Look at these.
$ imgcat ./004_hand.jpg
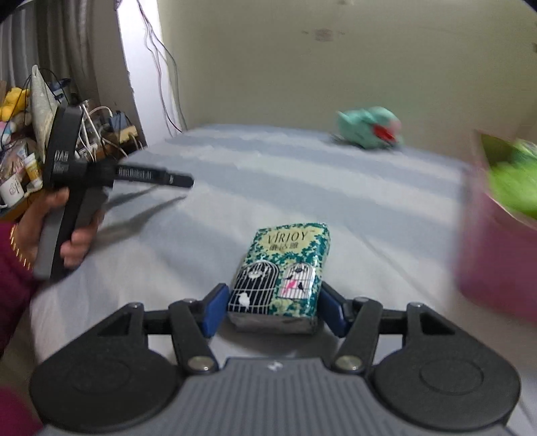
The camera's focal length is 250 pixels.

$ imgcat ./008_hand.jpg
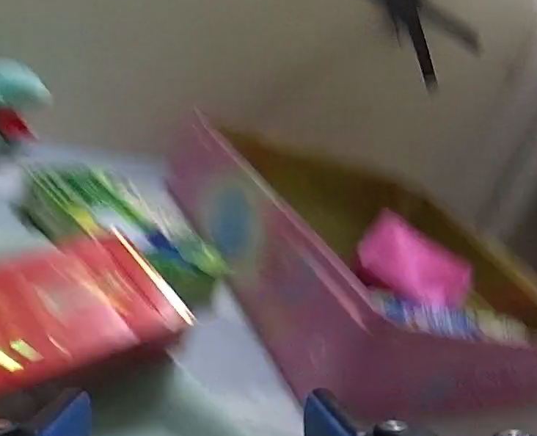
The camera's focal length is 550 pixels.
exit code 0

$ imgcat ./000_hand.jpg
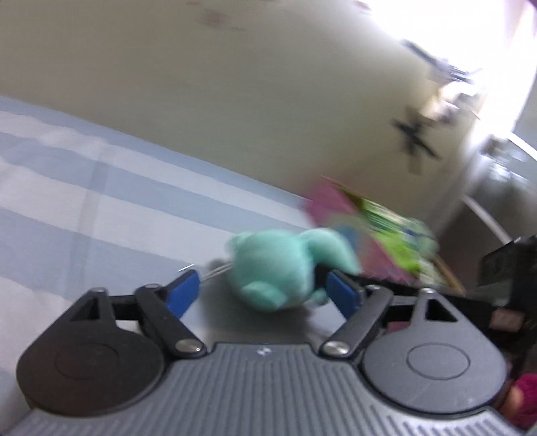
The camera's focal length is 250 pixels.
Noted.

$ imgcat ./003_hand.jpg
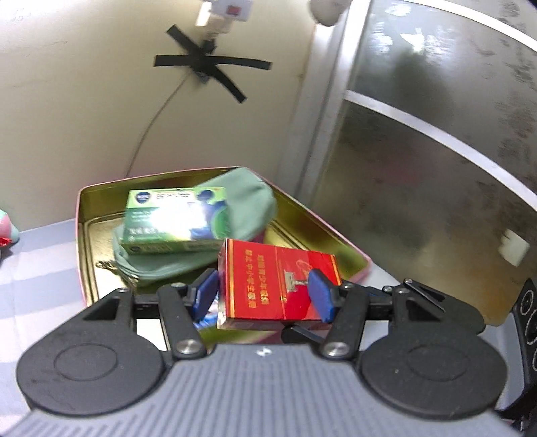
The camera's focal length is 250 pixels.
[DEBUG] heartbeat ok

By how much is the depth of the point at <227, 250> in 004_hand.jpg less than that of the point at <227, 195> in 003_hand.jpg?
117 millimetres
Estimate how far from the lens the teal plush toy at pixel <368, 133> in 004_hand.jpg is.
Approximately 383 millimetres
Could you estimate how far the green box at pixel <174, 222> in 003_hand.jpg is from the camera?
Approximately 271 millimetres
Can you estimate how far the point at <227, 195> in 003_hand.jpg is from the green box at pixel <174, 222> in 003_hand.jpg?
Approximately 92 millimetres
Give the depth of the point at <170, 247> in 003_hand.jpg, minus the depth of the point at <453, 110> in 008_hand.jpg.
-435 millimetres
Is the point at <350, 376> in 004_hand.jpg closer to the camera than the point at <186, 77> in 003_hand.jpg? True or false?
True
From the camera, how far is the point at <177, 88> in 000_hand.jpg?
Approximately 324 millimetres
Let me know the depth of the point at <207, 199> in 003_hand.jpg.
Approximately 298 millimetres
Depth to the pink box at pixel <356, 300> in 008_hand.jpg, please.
Approximately 271 millimetres
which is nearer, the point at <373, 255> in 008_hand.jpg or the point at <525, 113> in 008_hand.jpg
The point at <373, 255> in 008_hand.jpg
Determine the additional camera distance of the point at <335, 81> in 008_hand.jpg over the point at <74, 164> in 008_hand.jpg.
Approximately 135 millimetres
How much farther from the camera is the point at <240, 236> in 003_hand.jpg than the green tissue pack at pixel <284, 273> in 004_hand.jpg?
169 millimetres
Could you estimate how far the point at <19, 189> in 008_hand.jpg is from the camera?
Approximately 361 millimetres
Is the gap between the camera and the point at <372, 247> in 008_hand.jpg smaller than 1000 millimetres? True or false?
True
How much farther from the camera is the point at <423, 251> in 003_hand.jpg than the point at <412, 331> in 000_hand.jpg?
385 millimetres
